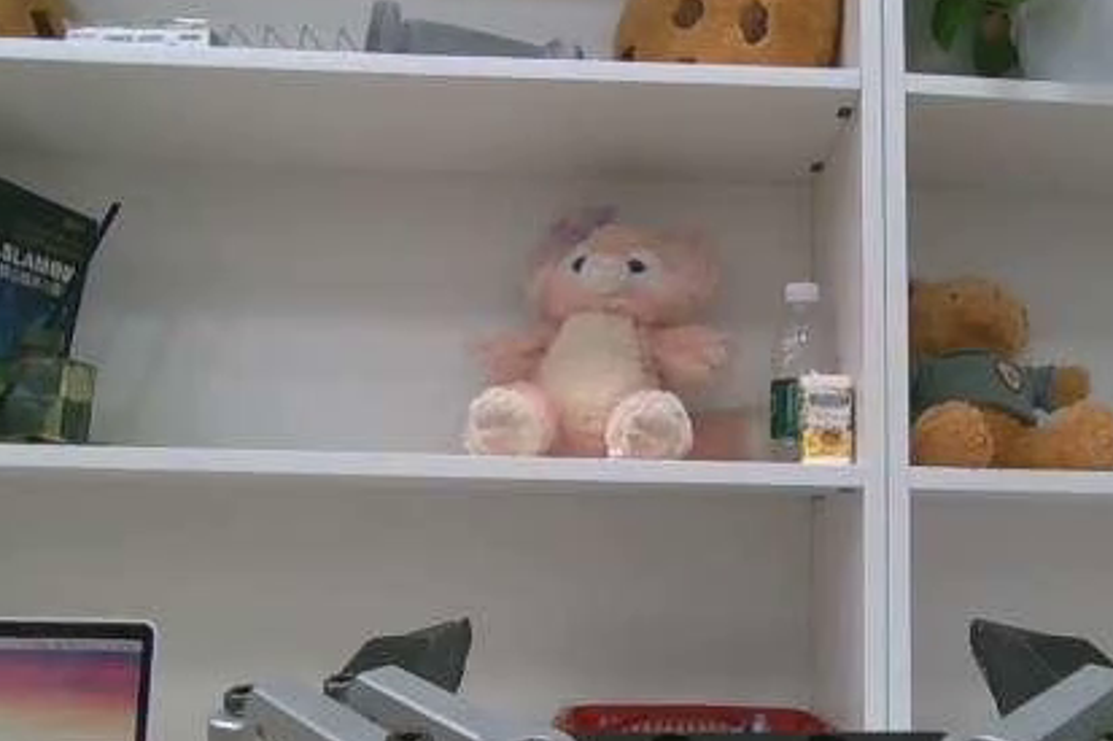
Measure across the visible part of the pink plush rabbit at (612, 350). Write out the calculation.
Actual size ≈ 18.1 cm
Edge pixels: (532, 330), (712, 376)
Size in pixels = √((712 − 532)² + (376 − 330)²) = 186 px
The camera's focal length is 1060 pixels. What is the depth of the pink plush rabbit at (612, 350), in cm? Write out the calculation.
Depth = focal length × actual size ÷ size in pixels = 1060 × 18.1 ÷ 186 = 103.2 cm
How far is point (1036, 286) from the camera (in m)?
1.15
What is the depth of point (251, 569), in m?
1.06
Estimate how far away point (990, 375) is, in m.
1.00
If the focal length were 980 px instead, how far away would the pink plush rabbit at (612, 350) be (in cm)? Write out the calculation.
Depth = focal length × actual size ÷ size in pixels = 980 × 18.1 ÷ 186 = 95.4 cm
